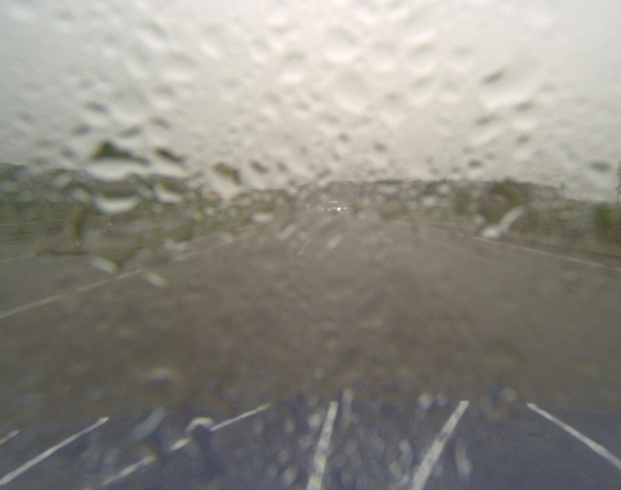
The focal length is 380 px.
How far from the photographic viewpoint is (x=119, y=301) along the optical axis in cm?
761

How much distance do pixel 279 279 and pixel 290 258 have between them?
3.45 m

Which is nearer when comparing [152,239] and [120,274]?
[120,274]

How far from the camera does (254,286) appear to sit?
8.49 metres

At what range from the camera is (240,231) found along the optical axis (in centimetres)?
2705

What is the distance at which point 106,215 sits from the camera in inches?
1643

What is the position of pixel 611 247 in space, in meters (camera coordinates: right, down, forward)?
(7.90, 0.07, 9.58)

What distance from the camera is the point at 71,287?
364 inches

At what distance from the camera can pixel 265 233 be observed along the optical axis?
80.7 feet

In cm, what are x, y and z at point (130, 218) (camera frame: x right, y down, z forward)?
(-1814, -290, 4037)

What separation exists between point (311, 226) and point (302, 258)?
1886 centimetres

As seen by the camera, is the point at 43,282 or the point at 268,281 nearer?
the point at 268,281

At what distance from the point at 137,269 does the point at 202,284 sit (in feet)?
11.7

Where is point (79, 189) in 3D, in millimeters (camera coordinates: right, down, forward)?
(-23415, -5839, 40673)

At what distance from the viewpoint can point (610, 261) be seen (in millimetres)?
9457

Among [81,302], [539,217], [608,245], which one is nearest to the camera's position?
[81,302]

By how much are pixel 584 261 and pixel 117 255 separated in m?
15.6

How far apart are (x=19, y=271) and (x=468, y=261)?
12.9m

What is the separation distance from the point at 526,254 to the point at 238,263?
882 centimetres

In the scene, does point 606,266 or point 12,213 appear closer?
point 606,266

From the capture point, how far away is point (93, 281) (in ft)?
32.0

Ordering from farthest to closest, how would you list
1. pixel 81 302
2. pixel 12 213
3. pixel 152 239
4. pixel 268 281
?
pixel 12 213, pixel 152 239, pixel 268 281, pixel 81 302

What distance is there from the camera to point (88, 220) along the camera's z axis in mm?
31648
